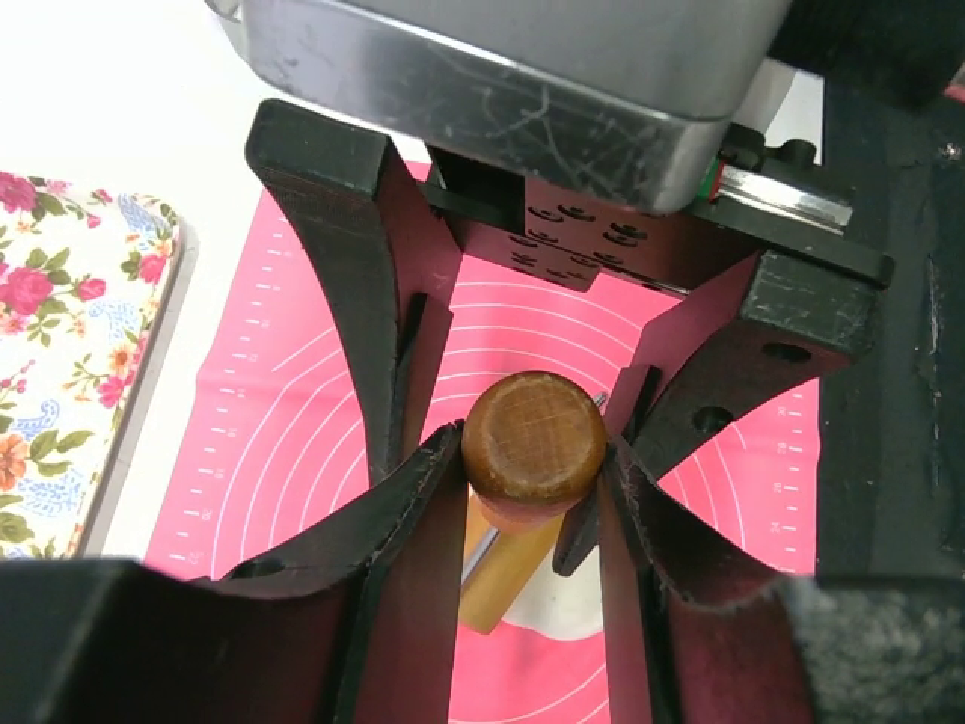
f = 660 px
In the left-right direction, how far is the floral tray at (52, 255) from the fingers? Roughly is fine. Estimate: 0.25 m to the left.
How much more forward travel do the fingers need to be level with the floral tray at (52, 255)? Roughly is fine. 0.16 m.
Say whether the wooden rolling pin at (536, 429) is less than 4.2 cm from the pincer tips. Yes.
